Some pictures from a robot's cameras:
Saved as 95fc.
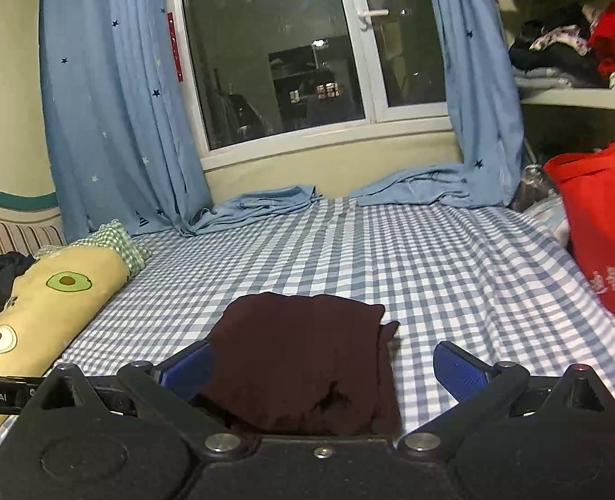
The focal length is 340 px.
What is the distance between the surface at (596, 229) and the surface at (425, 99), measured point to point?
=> roughly 1.12 metres
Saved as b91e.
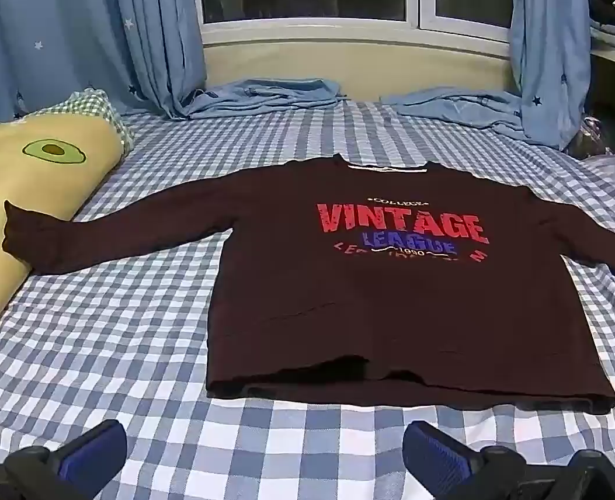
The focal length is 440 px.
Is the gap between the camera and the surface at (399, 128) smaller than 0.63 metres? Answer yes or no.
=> no
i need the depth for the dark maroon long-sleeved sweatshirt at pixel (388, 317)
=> roughly 0.48 metres
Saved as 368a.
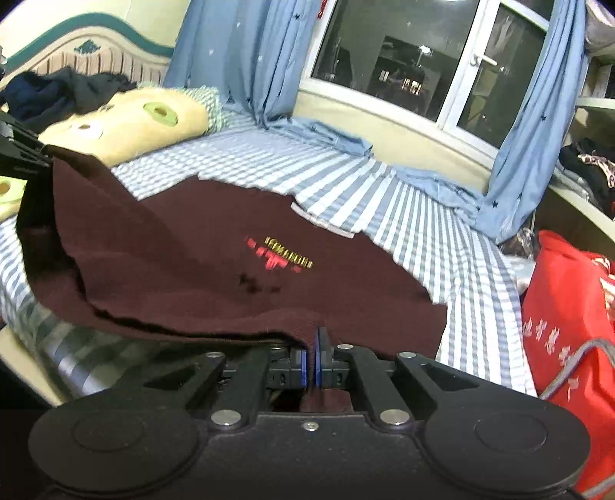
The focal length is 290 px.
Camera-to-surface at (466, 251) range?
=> roughly 0.80 metres
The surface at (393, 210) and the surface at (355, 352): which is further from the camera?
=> the surface at (393, 210)
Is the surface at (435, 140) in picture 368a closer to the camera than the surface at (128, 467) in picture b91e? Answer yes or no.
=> no
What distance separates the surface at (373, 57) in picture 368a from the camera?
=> roughly 1.27 metres
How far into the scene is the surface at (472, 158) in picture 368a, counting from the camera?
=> roughly 1.24 metres
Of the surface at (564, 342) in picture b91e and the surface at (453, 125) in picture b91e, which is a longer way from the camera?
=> the surface at (453, 125) in picture b91e
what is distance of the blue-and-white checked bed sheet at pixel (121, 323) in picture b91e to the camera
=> roughly 0.50 metres
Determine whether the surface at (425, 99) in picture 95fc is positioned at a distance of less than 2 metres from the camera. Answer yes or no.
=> yes
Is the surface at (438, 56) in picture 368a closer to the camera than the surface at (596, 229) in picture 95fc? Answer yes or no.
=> no
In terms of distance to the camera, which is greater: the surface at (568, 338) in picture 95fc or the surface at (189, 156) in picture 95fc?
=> the surface at (189, 156) in picture 95fc
